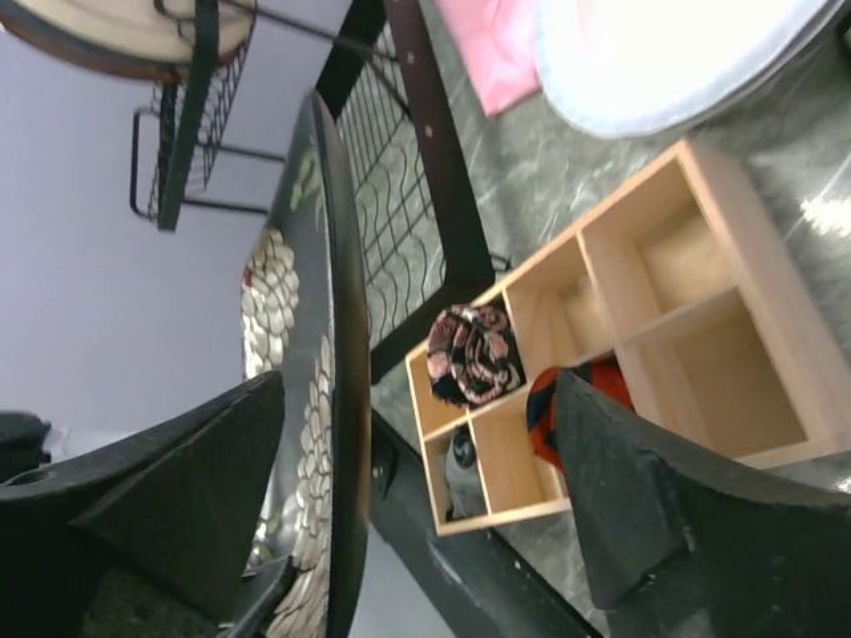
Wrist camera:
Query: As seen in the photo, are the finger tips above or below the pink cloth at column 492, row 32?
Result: below
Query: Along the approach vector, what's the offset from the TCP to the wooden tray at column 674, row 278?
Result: 141 mm
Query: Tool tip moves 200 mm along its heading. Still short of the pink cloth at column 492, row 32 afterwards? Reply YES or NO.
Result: YES
